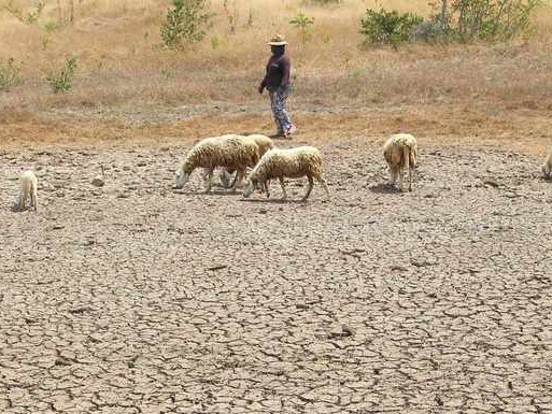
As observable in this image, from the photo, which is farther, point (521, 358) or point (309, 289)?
point (309, 289)

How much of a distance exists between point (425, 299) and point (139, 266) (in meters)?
2.77

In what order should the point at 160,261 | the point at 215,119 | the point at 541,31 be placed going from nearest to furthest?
the point at 160,261
the point at 215,119
the point at 541,31

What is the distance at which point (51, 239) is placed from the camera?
8.84 meters

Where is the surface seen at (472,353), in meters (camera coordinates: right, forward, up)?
(1.36, 5.62, -1.01)

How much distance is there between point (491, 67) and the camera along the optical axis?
2167 cm

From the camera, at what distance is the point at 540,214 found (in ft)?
31.9

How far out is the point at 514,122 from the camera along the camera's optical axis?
1637cm

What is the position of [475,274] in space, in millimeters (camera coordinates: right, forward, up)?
(1780, 7249, -606)

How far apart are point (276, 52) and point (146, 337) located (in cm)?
1053

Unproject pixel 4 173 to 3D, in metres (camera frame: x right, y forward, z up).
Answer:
(-4.28, 12.65, 0.53)

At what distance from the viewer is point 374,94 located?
19.5m

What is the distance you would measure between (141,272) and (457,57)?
56.8 ft

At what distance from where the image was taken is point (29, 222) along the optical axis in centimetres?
971

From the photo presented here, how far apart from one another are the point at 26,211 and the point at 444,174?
6.09 m

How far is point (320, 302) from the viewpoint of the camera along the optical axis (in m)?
6.61

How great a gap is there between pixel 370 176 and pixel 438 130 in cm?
411

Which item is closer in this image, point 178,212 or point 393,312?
point 393,312

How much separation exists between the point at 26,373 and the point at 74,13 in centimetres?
2850

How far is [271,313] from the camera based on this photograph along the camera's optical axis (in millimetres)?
6395

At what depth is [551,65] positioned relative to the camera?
21.5m

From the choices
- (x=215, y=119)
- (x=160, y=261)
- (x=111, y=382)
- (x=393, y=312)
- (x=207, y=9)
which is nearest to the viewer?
(x=111, y=382)
